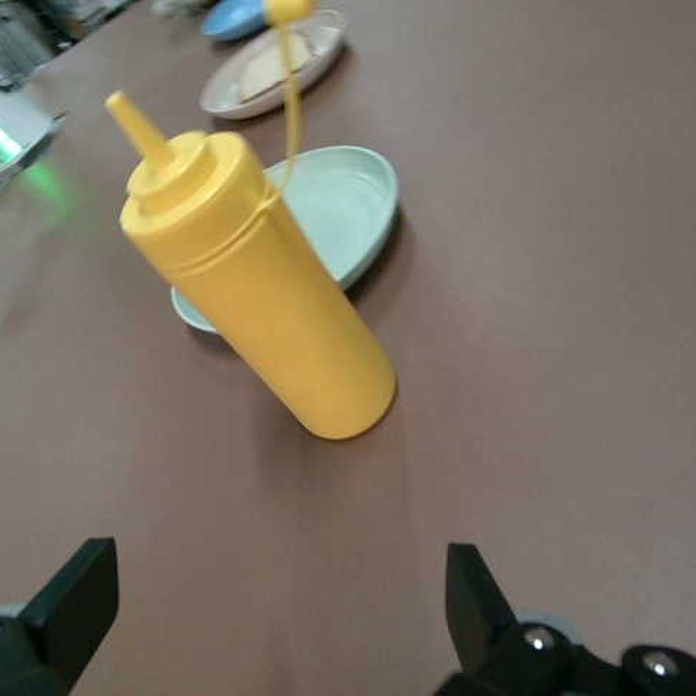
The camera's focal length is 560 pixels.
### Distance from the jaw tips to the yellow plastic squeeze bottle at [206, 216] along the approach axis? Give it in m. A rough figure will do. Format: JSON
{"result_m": 0.06}

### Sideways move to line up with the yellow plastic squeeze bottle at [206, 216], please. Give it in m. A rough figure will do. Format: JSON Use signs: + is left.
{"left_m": 0.03}

